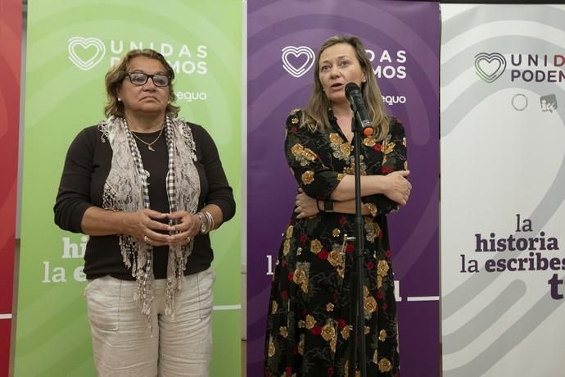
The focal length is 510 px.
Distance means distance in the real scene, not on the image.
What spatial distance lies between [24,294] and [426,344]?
2.12 meters

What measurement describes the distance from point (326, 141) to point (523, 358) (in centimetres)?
191

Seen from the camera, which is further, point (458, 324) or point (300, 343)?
point (458, 324)

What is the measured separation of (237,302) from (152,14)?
155 cm

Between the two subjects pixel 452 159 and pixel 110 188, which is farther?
pixel 452 159

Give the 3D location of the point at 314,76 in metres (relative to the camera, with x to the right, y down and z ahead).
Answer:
(0.14, -0.48, 2.21)

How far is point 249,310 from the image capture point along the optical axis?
2705 mm

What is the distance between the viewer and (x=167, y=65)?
2.02 m

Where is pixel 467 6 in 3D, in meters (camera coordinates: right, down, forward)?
(1.04, -1.02, 2.88)

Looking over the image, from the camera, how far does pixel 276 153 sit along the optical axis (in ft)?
8.98

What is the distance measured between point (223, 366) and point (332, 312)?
0.96 m

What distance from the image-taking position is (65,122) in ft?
8.34

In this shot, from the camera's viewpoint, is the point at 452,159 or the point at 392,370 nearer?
the point at 392,370

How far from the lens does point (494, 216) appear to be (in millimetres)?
2895

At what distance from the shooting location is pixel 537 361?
294cm

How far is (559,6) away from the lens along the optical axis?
2.93 metres

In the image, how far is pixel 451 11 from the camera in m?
2.88

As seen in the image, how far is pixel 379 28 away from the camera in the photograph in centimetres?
283

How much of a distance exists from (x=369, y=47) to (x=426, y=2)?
0.43 meters

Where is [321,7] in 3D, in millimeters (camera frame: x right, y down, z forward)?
(211, -979, 2779)

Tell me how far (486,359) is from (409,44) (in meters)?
1.83
